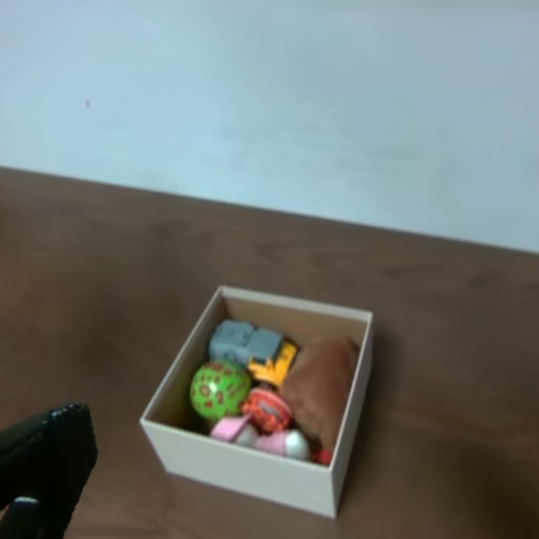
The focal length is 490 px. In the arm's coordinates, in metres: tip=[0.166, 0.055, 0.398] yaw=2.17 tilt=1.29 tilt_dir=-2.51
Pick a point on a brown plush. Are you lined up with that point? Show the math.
Brown plush: pixel (316, 387)
Going straight down, the gripper lands: below the picture
Error right in the picture ≈ -0.036 m
Error up in the picture ≈ 0.250 m
Picture right, in the arm's axes = (cos(yaw), sin(yaw)) = (cos(2.17), sin(2.17)) = (-0.564, 0.826)
Picture up, in the arm's axes = (-sin(yaw), cos(yaw)) = (-0.826, -0.564)
Move = error right × picture right + error up × picture up = -0.036 × (-0.564, 0.826) + 0.250 × (-0.826, -0.564) = (-0.186, -0.171) m
Goal = tip + move = (0.166, 0.055) + (-0.186, -0.171) = (-0.020, -0.116) m
Length of the move = √((-0.186)² + (-0.171)²) = 0.253 m
Lined up (within 0.02 m)? 0.253 ≥ 0.02, so no
